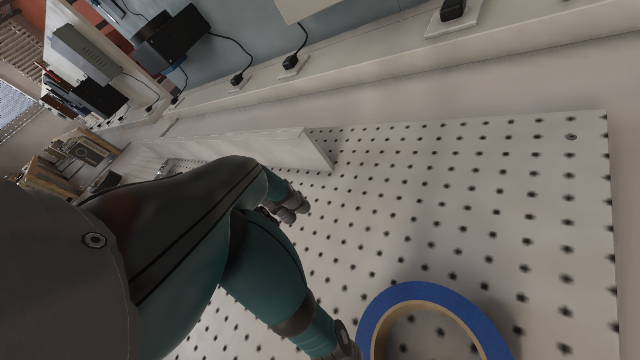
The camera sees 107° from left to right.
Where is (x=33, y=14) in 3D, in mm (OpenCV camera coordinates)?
(-4039, -2333, 3360)

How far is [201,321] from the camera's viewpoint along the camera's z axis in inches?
13.88

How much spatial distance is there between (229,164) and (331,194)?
270mm

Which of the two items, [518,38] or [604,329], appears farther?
[518,38]

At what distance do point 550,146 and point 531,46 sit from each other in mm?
214

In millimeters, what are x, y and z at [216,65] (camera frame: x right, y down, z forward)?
(-462, -512, 1065)

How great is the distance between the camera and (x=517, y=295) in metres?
0.198

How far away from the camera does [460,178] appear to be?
0.282m

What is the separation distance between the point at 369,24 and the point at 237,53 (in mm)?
566

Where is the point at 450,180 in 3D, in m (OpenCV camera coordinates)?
(0.157, 0.001, 0.286)

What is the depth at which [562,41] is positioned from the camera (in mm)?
342

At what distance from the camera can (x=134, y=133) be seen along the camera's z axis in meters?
1.733

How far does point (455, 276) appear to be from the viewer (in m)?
0.228

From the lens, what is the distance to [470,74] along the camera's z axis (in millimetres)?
405

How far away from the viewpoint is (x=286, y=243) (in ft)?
0.313

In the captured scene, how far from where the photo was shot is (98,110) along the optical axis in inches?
71.36

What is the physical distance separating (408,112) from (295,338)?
411 mm

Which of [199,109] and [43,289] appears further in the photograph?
[199,109]

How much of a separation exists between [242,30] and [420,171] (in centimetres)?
83.1

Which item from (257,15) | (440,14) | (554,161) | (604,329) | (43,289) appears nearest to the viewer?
(43,289)

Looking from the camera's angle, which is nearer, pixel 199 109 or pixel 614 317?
pixel 614 317

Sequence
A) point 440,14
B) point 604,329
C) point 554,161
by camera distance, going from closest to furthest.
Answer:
point 604,329 → point 554,161 → point 440,14

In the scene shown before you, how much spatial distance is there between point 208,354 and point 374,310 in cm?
24.8
